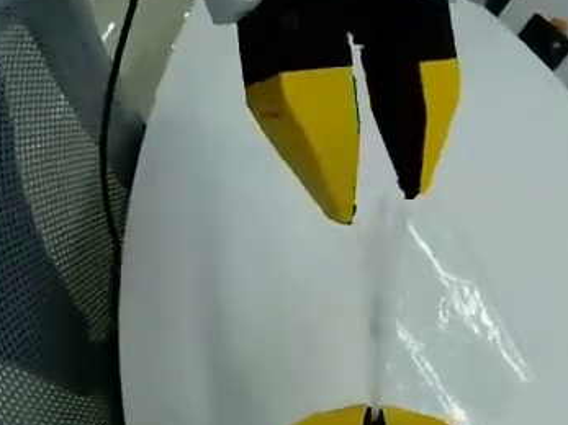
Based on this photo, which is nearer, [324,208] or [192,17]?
[324,208]

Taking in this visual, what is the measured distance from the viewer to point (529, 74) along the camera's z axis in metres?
0.58

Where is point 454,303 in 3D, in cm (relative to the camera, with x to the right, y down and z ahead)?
(12.1, 6.6, 22.0)

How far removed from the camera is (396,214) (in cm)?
25.4

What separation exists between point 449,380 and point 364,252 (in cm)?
10.6

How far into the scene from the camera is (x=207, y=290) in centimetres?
19.3

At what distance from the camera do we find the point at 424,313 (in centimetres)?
21.1

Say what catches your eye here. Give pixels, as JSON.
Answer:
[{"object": "clear plastic zip bag", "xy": [444, 327]}]

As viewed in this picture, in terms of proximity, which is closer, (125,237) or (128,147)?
(125,237)

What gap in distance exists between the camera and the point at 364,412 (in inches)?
3.73

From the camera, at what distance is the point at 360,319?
0.20 metres

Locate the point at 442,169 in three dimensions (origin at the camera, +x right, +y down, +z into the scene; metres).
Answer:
(0.149, -0.043, 0.300)

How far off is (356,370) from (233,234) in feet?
0.36

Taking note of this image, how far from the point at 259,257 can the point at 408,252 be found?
0.356 feet

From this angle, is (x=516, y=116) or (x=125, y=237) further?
(x=516, y=116)

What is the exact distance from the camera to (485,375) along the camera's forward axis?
0.19m

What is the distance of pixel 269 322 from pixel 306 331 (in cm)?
2.3

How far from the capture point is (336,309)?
203 millimetres
